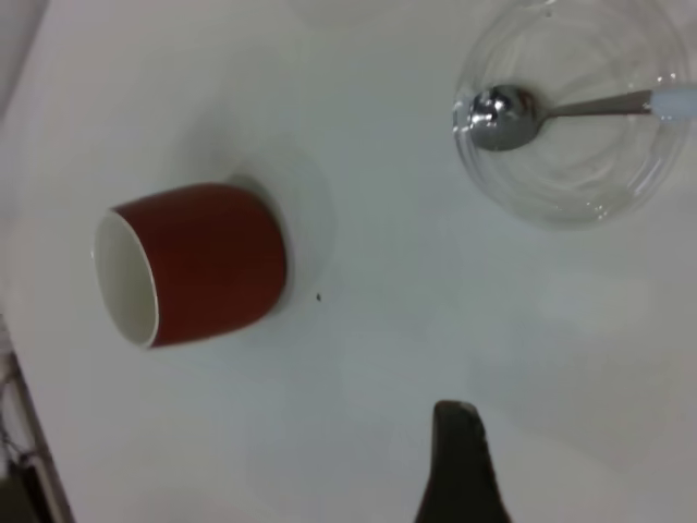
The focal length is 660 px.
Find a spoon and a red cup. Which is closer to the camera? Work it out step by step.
Spoon: at (506, 117), depth ≈ 26.6 cm
Red cup: at (190, 258), depth ≈ 35.6 cm
Depths: 26.6 < 35.6
Closer to the camera: spoon
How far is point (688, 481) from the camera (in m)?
0.250
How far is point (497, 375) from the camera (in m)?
0.306
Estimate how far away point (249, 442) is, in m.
0.488
